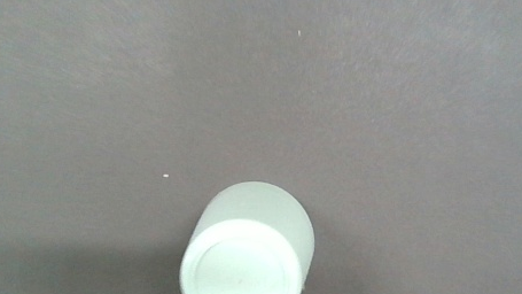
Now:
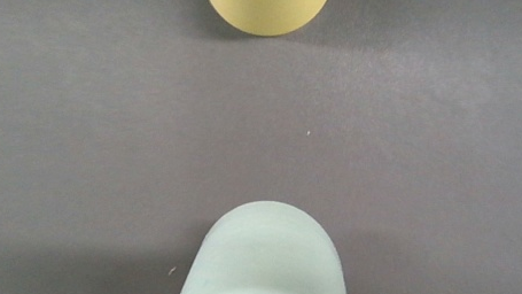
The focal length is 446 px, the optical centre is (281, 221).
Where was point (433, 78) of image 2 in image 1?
out of view
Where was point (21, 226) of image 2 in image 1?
[15, 134]
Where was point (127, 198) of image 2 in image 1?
[120, 103]
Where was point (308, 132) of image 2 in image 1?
[298, 34]
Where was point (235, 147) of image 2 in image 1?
[226, 50]
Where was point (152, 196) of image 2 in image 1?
[144, 102]
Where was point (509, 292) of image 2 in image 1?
[502, 197]
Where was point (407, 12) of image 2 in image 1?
out of view
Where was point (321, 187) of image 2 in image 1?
[313, 91]
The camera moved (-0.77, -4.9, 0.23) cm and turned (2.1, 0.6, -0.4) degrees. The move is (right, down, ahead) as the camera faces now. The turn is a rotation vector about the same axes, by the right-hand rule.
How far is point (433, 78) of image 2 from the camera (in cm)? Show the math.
Match in image 1: out of view, so can't triangulate
Estimated depth: about 26.4 cm
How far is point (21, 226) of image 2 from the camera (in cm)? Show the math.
Match in image 1: (15, 134)
Lens distortion: small
Corrected for the turn = (15, 134) rotated by (-2.1, -0.6, 0.4) degrees = (11, 148)
Parallax in y = 148 - 226 = -78 px
Pixels from centre = 148 - 221 = -73 px
Depth = (focal length * move down - pixels from centre * move ahead) / parallax = (446 * (-4.9) - (-73) * 0.23) / (-78) = (-2185.4 - (-16.79)) / (-78) = -2168.61 / (-78) = 27.8 cm
